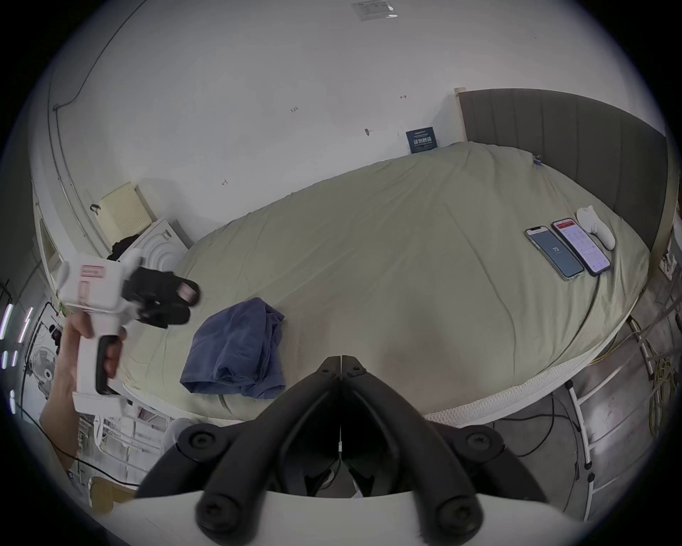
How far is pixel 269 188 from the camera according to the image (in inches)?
46.95

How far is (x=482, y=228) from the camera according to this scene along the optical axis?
0.348 m

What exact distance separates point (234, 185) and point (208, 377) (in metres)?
1.301

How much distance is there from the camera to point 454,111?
32.53 inches

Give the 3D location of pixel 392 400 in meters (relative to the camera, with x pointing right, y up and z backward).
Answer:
(0.020, -0.048, -0.066)

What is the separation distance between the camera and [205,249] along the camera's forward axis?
0.987 meters

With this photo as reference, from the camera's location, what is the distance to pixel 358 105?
871 mm

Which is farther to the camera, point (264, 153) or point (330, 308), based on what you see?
point (264, 153)

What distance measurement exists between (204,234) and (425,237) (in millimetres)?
1673

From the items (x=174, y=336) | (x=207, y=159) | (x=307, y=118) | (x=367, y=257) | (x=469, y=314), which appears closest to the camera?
(x=469, y=314)

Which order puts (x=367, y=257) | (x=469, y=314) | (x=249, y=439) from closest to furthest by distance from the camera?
(x=249, y=439), (x=469, y=314), (x=367, y=257)

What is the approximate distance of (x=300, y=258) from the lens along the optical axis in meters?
0.503

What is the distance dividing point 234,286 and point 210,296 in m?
0.118

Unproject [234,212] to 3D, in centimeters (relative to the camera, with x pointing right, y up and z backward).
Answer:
(-77.2, 44.5, -129.4)

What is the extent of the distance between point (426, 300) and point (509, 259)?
0.179 metres

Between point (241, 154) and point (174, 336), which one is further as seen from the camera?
point (241, 154)

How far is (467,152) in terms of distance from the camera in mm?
670

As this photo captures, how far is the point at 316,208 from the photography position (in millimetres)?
734

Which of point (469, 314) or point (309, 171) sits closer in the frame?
point (469, 314)

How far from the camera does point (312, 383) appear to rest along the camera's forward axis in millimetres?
79

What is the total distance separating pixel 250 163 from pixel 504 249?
52.92 inches

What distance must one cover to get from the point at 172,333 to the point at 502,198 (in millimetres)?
1040

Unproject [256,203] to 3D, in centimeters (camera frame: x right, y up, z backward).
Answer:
(-58.1, 47.8, -125.9)
